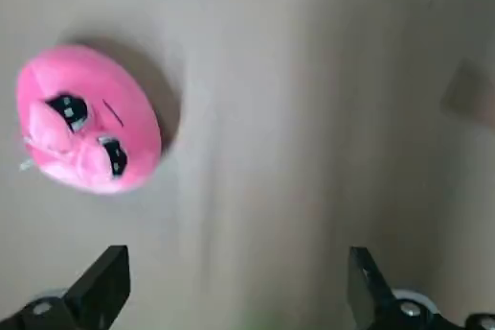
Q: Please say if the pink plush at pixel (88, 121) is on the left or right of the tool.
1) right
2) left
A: 2
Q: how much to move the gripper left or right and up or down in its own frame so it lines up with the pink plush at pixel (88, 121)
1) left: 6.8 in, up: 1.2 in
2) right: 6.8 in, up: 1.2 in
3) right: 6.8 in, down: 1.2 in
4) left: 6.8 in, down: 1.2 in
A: 1
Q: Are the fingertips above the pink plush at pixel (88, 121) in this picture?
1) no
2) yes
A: 1
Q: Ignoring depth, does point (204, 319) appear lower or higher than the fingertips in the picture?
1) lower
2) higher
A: 1
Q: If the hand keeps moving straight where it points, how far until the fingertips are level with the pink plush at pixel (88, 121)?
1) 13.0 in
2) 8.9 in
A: 2
